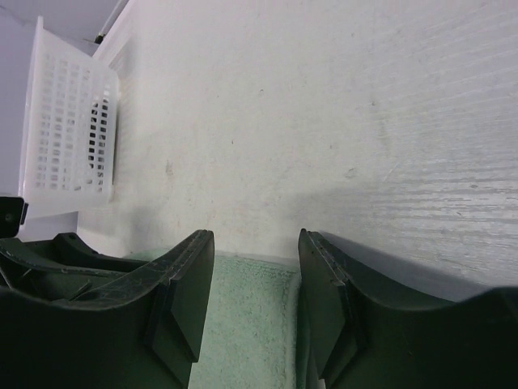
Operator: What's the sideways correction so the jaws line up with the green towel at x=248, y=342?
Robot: 0.2 cm left.
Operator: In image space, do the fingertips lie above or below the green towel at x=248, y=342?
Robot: Above.
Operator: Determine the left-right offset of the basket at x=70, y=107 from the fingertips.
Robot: 23.2 cm left.
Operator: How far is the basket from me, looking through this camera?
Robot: 39.8 cm.
